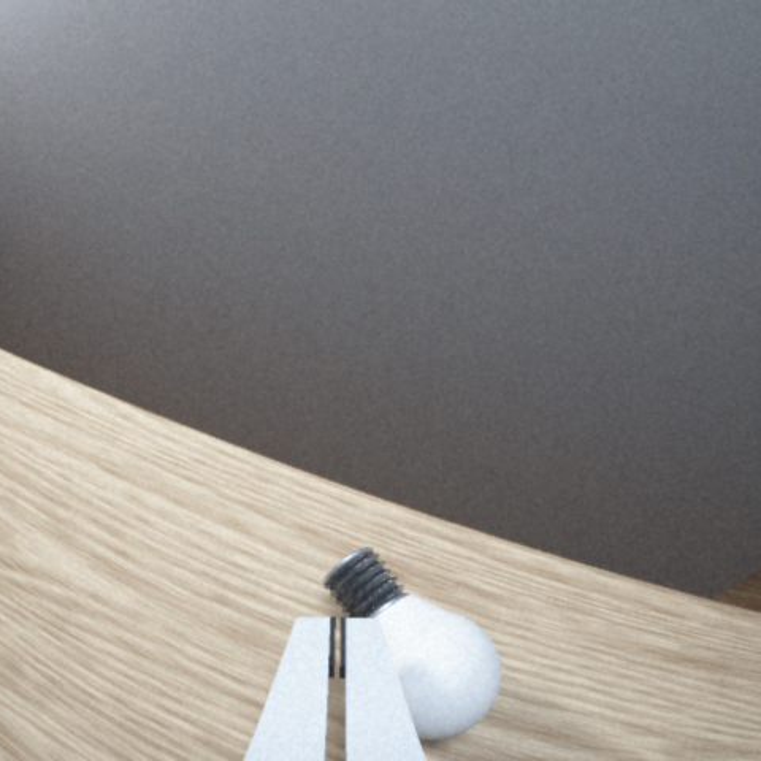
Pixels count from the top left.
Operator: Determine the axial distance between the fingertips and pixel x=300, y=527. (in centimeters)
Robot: 5.3cm.
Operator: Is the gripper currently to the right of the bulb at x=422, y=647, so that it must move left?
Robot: No.
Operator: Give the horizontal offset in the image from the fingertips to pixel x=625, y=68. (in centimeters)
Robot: Right: 20.3cm.
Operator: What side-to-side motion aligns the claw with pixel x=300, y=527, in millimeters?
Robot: Left: 12mm.
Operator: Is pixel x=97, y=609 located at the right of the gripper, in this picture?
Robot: No.
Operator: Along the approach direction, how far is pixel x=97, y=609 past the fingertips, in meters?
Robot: 0.028m.
